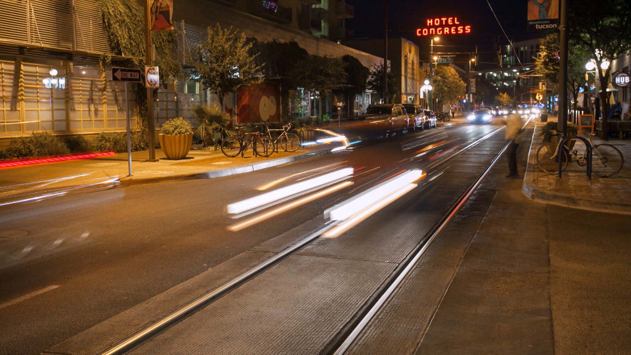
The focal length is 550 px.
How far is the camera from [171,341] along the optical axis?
4.44 meters

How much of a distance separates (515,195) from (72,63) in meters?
16.2

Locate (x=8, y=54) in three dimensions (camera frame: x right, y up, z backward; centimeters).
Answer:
(-991, 397, -1788)

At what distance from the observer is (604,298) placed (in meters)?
5.39

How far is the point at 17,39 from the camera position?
17.3 meters

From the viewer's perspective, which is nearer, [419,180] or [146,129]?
[419,180]

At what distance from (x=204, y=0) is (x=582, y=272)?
80.2 ft

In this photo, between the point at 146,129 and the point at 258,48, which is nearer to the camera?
the point at 146,129

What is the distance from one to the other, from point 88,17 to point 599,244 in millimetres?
18472

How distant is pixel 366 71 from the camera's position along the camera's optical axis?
45.1m

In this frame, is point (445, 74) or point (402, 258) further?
point (445, 74)

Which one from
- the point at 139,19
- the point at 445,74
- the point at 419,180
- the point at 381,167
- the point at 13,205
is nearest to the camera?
the point at 13,205

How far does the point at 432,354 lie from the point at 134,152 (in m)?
18.9

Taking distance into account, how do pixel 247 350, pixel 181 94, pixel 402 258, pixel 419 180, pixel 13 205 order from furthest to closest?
pixel 181 94 > pixel 419 180 > pixel 13 205 > pixel 402 258 > pixel 247 350

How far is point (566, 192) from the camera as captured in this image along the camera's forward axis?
11.0m

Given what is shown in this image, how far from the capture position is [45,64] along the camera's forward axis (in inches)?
762

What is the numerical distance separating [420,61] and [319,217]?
72.9m

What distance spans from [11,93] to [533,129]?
36.9 m

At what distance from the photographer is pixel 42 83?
19219 mm

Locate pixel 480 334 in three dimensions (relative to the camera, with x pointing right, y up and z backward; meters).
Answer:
(1.36, -1.30, -4.57)

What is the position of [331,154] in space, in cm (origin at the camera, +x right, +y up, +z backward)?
(64, 92, -2206)

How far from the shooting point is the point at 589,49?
2489 centimetres

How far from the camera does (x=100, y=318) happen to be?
16.3 ft
